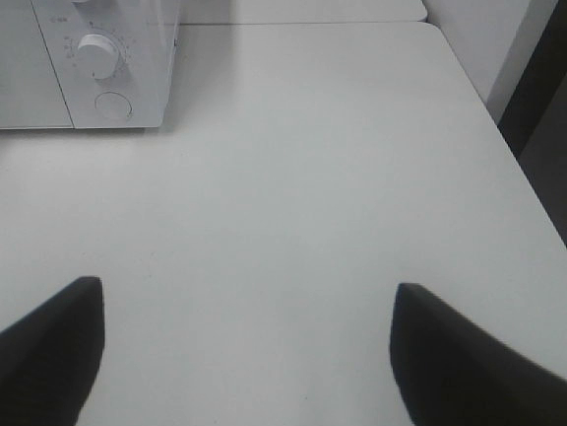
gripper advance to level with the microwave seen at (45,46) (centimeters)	36.1
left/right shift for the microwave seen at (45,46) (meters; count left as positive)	0.177
